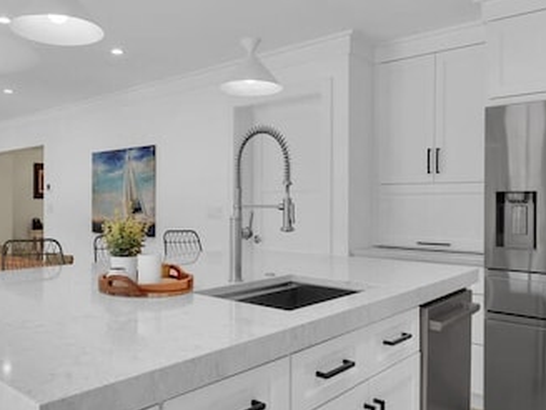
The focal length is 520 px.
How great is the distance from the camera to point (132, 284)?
1538 millimetres

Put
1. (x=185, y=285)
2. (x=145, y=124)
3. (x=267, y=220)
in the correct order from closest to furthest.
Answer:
(x=185, y=285) → (x=267, y=220) → (x=145, y=124)

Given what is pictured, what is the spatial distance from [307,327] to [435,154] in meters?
3.01

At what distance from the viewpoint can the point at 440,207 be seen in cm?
406

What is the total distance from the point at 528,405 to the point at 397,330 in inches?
71.5

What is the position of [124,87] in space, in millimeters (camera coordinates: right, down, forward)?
(-1658, -1293, 5595)

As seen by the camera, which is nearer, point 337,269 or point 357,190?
point 337,269

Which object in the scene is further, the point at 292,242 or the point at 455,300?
the point at 292,242

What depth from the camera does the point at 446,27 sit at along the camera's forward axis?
154 inches

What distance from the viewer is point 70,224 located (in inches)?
258

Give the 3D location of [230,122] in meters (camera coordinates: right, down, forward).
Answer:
(-0.41, -0.76, 4.79)

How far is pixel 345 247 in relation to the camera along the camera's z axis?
403cm

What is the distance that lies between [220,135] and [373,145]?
1.43 meters

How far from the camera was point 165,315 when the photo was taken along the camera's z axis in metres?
1.32

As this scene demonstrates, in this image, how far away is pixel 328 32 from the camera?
3992mm

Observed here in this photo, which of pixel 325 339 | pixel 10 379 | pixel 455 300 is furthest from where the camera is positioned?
pixel 455 300

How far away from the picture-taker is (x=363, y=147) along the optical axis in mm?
4168

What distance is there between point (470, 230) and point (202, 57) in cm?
257

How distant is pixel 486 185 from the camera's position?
131 inches

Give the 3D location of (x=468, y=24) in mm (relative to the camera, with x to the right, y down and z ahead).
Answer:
(1333, -1258, 3833)

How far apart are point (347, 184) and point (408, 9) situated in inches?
49.3

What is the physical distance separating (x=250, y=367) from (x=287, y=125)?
11.9 ft
